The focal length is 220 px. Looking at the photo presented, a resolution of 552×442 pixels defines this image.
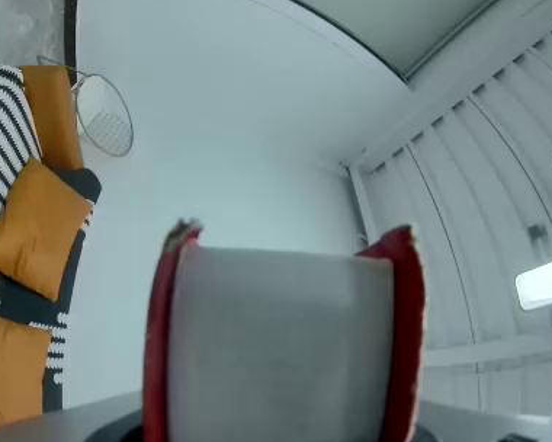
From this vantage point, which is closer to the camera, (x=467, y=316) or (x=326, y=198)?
(x=467, y=316)

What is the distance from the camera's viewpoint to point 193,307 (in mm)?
59

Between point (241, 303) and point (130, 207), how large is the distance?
1.29m

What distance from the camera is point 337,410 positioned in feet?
0.17

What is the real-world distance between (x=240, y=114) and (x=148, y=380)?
74.32 inches

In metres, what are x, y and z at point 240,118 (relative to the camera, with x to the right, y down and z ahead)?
(-0.273, -0.821, 1.729)

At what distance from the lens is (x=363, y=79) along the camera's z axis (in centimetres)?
147.9

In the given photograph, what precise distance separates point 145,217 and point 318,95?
145.2cm

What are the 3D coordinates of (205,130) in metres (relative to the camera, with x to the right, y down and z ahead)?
(-0.530, -0.715, 1.658)

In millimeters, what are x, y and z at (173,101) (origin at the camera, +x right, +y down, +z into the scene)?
(-731, -913, 1507)

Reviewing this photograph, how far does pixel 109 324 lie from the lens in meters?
0.75

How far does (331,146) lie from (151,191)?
156.5 centimetres

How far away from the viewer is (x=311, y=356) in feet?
0.19

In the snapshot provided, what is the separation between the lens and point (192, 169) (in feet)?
4.64

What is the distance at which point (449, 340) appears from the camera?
3.454ft

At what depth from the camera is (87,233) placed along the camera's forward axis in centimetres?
88.8

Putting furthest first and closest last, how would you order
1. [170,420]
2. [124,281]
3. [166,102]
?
1. [166,102]
2. [124,281]
3. [170,420]

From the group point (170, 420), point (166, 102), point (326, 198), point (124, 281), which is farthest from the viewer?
point (326, 198)

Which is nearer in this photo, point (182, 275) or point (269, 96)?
point (182, 275)

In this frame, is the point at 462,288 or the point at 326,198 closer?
the point at 462,288

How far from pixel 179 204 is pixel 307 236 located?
0.90m

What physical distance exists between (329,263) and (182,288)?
0.05 metres

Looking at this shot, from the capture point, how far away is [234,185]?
1520mm
